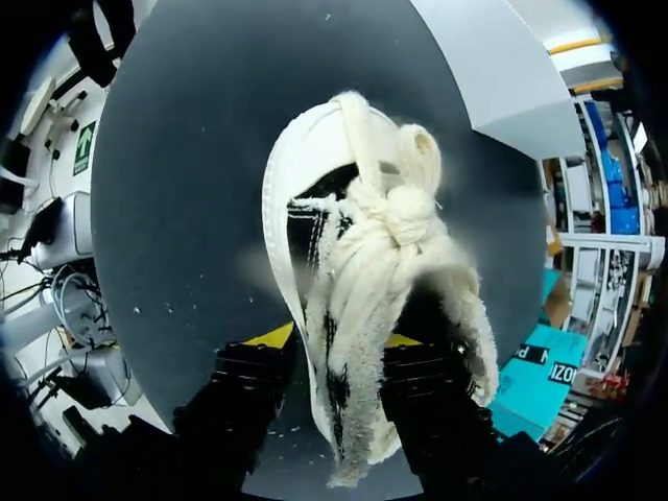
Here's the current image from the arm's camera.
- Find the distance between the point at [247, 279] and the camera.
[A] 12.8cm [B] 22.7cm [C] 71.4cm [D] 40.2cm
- [A] 12.8cm
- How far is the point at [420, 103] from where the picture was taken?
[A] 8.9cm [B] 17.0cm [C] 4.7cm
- [B] 17.0cm
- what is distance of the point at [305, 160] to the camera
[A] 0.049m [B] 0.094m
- [B] 0.094m
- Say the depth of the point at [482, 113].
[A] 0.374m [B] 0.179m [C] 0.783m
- [B] 0.179m
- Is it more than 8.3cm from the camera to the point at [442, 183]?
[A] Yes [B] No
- [A] Yes
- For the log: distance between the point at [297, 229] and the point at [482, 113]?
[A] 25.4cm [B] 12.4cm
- [A] 25.4cm
